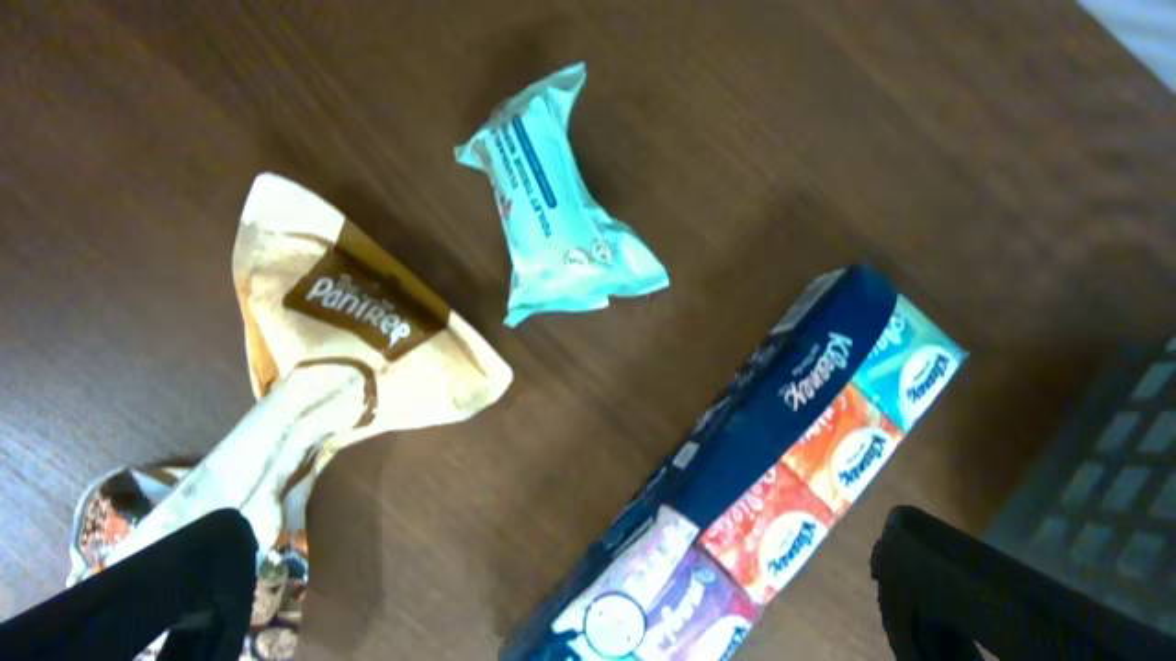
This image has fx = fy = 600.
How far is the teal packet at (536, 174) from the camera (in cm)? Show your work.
Real size: about 11.1 cm
Opposite edges: (507, 100), (591, 310)
Size in the image = sqrt((591 - 507)^2 + (310 - 100)^2) = 226 px
Distance from the camera = focal length * real size / size in the image = 600 * 11.1 / 226 = 29.5 cm
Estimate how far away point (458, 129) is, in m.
0.330
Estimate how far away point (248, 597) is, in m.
0.091
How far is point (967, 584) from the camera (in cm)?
7.2
